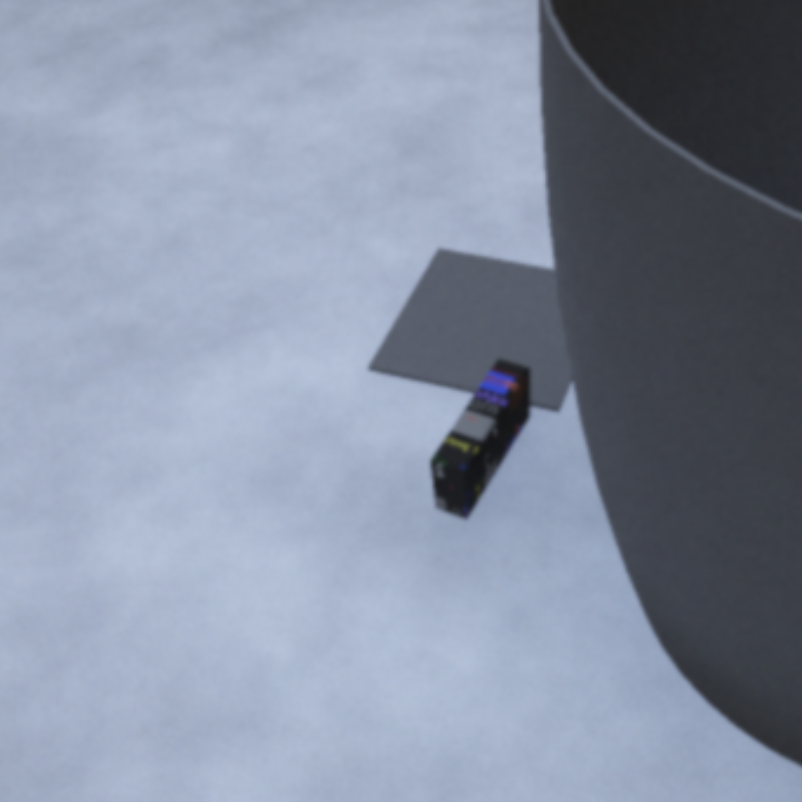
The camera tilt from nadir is 45°.
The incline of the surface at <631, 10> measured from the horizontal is 87°.
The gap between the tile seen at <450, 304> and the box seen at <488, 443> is 0.4 cm.
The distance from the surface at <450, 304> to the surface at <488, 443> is 9.4 cm.
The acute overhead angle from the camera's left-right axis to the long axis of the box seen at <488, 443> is 61°.
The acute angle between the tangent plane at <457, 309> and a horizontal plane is 0°.
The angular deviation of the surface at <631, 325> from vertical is 3°.
